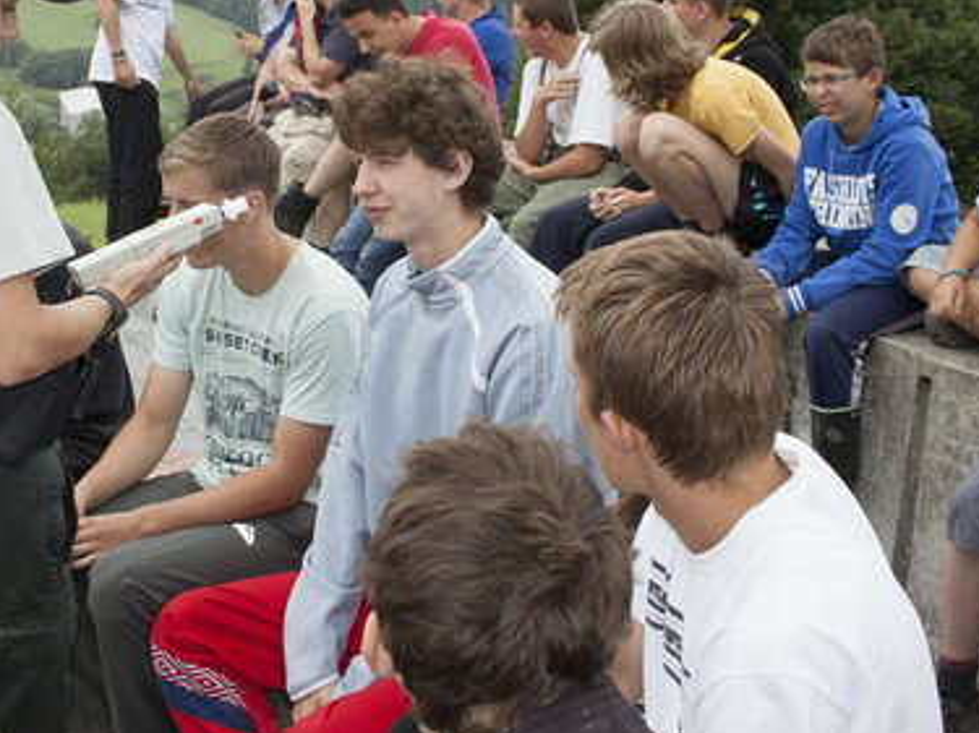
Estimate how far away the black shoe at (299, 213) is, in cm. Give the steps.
Edges: (304, 183), (280, 230)
Physical span across the line of sight ~ 28.6 cm
Apparent span = sqrt((304 - 280)**2 + (230 - 183)**2) = 53 px
Focal length ~ 1230 px
Distance from the camera = focal length * physical span / apparent span = 1230 * 28.6 / 53 = 663.7 cm
